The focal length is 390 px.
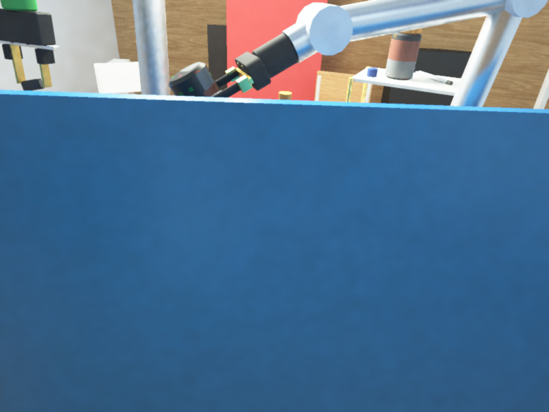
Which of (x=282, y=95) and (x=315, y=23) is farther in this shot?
(x=282, y=95)

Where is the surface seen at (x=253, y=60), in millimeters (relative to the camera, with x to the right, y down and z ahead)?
(-35, -246, 652)

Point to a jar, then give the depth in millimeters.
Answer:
(403, 54), 952 millimeters

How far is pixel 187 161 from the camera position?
535 mm

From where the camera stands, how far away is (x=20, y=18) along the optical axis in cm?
64.6

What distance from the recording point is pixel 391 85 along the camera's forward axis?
954mm

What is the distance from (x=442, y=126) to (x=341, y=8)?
0.284 meters

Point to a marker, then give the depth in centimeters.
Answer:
[434,77], 100.0 centimeters

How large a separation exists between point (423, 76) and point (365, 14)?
0.436 metres

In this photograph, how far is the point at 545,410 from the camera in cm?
87.9

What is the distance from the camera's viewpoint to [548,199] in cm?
59.2

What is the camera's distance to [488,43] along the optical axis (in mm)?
750

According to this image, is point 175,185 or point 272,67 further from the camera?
point 272,67

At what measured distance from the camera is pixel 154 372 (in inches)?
29.76

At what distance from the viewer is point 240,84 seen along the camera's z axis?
2.127ft

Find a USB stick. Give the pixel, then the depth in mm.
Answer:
[32, 84], 710 mm

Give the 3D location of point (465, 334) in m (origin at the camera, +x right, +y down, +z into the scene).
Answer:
(0.366, 0.247, 0.739)

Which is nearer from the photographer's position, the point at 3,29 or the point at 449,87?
the point at 3,29

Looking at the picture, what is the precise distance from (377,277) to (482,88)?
0.453 metres

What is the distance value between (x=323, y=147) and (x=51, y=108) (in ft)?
1.173
